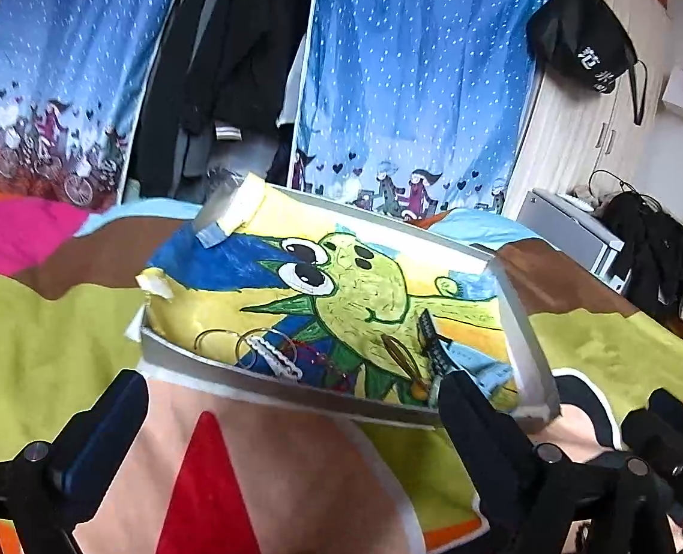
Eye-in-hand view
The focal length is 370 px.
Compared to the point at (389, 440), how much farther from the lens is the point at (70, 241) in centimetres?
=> 10.4
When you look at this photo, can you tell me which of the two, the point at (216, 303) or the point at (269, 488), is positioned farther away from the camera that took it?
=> point at (216, 303)
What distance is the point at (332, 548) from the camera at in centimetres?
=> 20.6
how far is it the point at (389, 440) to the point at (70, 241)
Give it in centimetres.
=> 41.1
